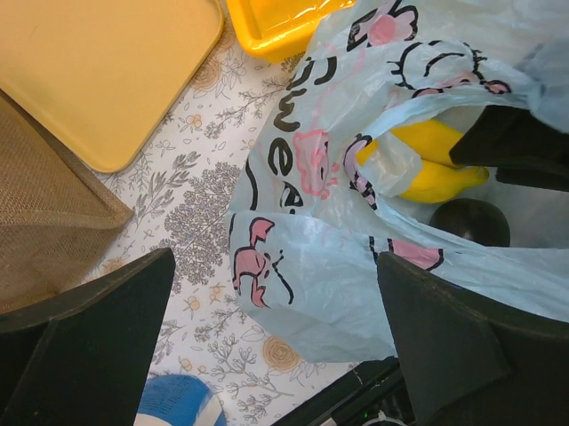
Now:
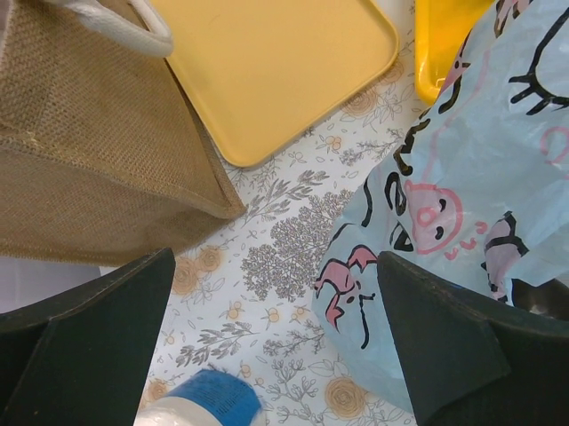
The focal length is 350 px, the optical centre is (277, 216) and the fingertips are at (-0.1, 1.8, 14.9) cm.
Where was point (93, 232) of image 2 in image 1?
out of view
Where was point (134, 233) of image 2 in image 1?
[14, 273]
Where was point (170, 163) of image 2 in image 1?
[17, 190]
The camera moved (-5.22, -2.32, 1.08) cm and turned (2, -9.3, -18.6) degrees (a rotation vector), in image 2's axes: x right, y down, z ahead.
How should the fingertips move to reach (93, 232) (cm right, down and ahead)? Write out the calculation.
Same point in image 1: out of view, so can't triangulate
Estimated depth ≈ 29.6 cm
Right of the camera = (x − centre x) × depth / focal length = (93 − 277) × 29.6 / 350 = -15.6 cm
Down from the camera = (y − centre y) × depth / focal length = (232 − 216) × 29.6 / 350 = 1.4 cm
Offset = (right, down, depth) − fingertips = (-15.6, 1.4, 29.6) − (-0.1, 1.8, 14.9) = (-15.5, -0.4, 14.7) cm
Would closing now pinch that exact spot? no
